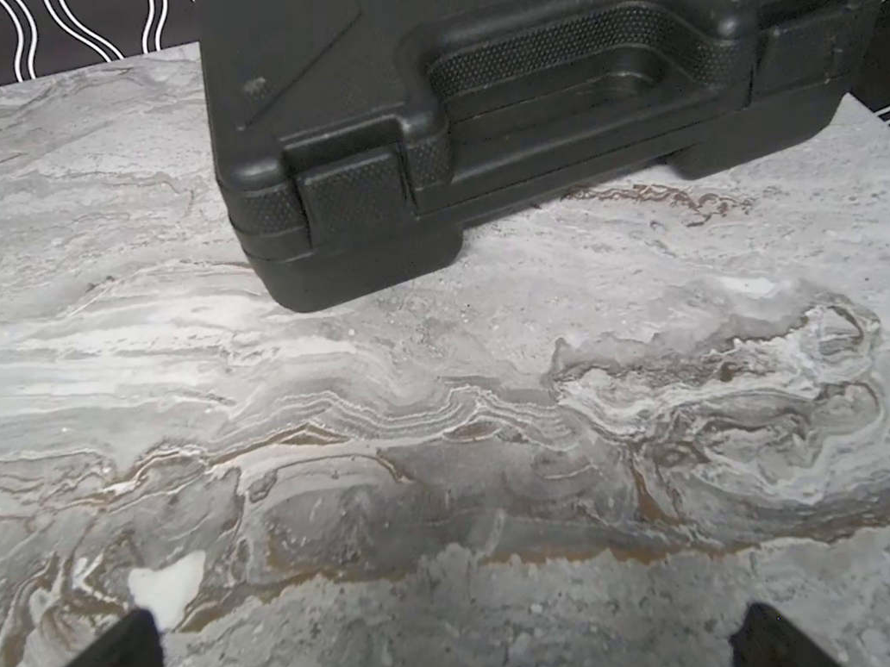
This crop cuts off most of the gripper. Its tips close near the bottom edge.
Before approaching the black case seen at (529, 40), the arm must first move 26 millimeters to the right and 77 millimeters up.
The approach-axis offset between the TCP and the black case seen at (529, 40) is 170 millimeters.
